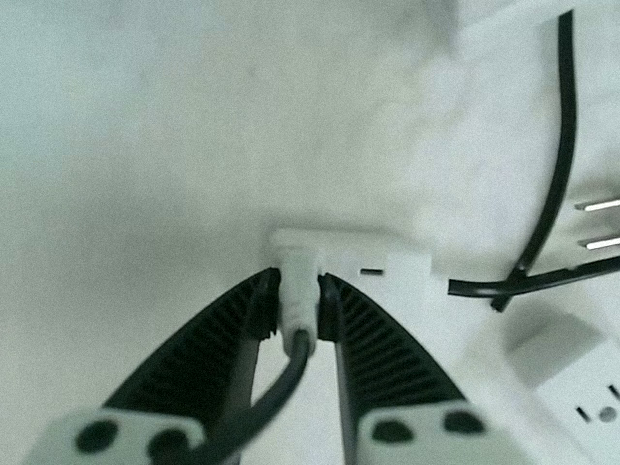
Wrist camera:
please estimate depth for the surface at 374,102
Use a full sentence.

The distance from the camera to the surface at 374,102 is 13.2 centimeters.

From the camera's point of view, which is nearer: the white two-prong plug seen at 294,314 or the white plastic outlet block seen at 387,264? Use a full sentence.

Depth-wise, of the white two-prong plug seen at 294,314 and the white plastic outlet block seen at 387,264, the nearer is the white two-prong plug.

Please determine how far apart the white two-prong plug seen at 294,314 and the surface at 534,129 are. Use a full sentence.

A straight line from the white two-prong plug seen at 294,314 to the surface at 534,129 would be 9.4 centimeters long.

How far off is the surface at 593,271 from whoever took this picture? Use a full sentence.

The z-distance from the camera to the surface at 593,271 is 14.1 centimeters.

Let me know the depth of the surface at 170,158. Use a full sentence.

In this image, the depth of the surface at 170,158 is roughly 13.1 centimeters.

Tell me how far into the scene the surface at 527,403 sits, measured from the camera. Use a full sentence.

The distance between the lens and the surface at 527,403 is 15.4 centimeters.

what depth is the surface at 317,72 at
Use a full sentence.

Along the camera's viewing axis, the surface at 317,72 is 13.0 centimeters out.

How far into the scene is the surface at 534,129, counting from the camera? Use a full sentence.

The camera's distance to the surface at 534,129 comes out to 13.7 centimeters.

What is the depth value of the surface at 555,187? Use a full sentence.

The z-distance from the camera to the surface at 555,187 is 13.9 centimeters.

